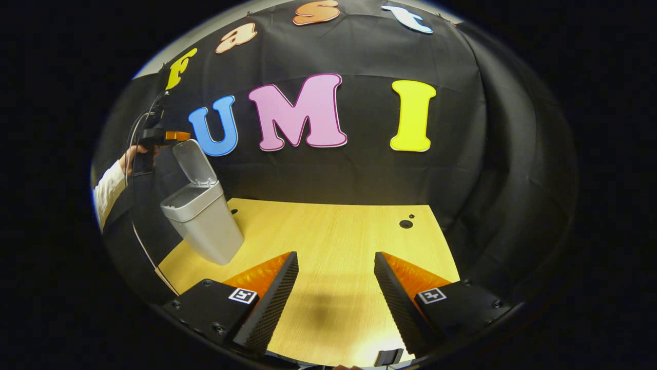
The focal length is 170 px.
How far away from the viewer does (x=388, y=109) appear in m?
0.45

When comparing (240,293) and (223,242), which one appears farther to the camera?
(223,242)

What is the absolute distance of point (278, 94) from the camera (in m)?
0.47

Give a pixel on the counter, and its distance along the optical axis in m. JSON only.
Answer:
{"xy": [339, 242], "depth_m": 0.547}

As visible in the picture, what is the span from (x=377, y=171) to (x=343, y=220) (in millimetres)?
257

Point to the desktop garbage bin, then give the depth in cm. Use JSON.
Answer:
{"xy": [203, 218], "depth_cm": 37.1}

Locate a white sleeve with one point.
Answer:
(108, 190)

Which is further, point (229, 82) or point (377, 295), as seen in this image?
point (229, 82)

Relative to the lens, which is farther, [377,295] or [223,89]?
[223,89]

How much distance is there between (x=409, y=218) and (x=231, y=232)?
690 mm

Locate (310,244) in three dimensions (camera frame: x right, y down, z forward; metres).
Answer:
(-0.072, 0.220, 0.545)

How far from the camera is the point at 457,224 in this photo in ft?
2.14

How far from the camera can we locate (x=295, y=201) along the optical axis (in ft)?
2.57

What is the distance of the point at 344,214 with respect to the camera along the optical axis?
693 mm

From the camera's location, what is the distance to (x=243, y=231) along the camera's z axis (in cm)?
61.4

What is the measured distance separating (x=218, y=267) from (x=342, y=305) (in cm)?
44.4

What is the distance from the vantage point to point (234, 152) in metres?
0.66

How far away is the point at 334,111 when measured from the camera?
0.48 meters

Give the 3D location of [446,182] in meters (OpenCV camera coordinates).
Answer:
(0.489, -0.032, 0.571)

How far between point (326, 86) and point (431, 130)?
0.39 m
